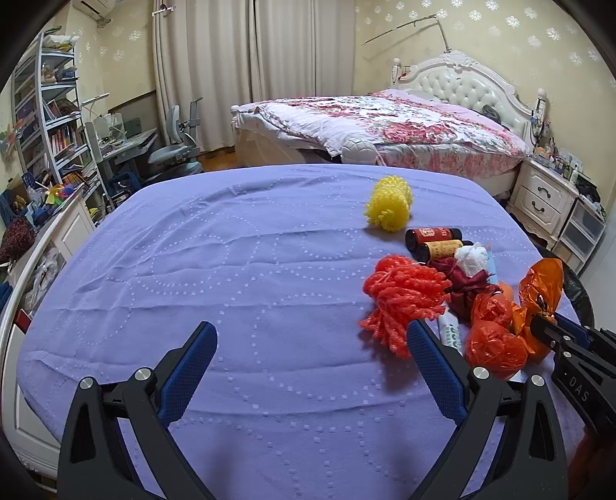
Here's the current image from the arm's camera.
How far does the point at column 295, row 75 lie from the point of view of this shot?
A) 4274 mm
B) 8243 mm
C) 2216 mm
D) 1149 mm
C
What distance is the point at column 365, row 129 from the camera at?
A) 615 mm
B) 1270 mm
A
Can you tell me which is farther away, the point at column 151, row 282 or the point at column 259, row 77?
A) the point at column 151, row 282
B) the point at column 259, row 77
B
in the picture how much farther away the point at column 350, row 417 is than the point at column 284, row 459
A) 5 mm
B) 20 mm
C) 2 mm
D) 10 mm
B
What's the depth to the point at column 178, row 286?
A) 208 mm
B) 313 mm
A
